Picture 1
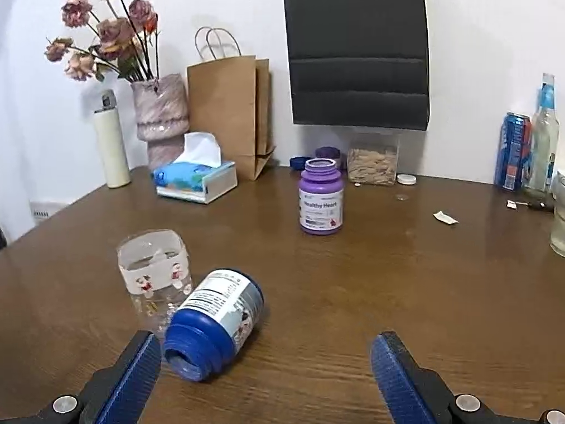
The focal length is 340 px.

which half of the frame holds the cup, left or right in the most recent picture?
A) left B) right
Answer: A
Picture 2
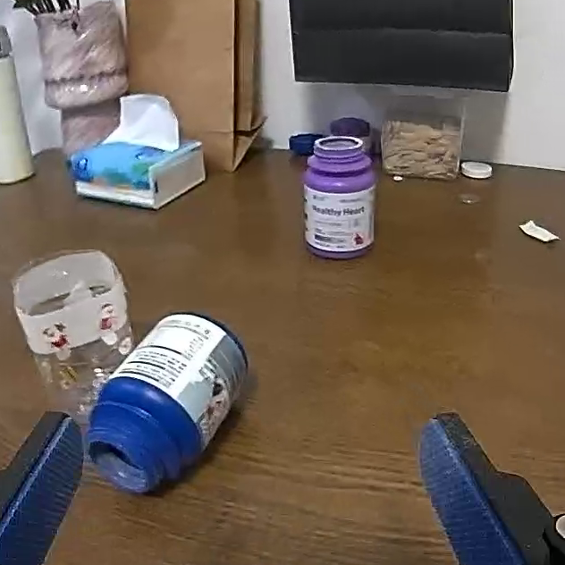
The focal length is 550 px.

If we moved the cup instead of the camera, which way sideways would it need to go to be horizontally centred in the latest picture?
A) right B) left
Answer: A
